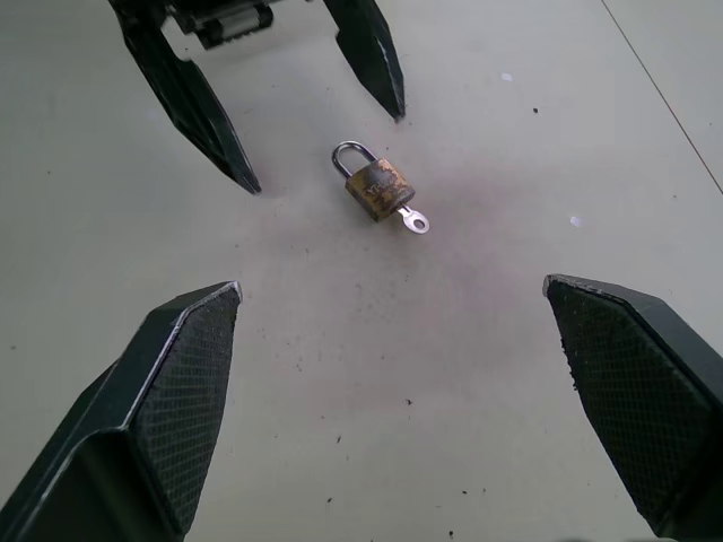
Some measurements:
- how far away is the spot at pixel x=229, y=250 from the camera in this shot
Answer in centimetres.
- 18 cm.
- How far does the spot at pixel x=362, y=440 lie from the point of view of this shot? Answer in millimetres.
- 161 mm.
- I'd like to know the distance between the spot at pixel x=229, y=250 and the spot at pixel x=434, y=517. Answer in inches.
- 5 in.
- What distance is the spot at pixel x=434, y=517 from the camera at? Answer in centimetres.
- 15 cm.
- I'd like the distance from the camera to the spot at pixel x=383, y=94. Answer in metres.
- 0.18 m.
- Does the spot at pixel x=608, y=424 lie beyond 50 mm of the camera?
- Yes.
